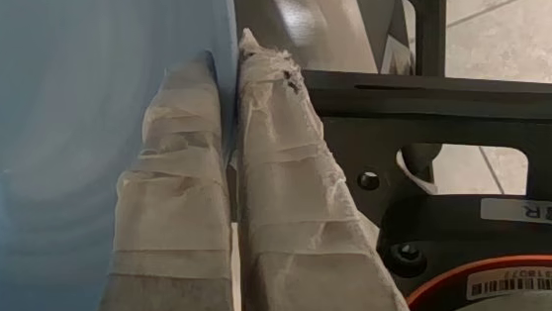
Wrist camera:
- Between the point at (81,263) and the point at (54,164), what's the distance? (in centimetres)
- Roughly 3.0 cm.
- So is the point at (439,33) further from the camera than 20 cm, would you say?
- Yes.
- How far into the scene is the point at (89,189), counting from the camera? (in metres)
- Roughly 0.182 m.
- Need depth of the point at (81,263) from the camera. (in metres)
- Roughly 0.183 m.
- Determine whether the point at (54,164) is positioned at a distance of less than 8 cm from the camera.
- No.
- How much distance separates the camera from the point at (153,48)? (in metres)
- Roughly 0.152 m.
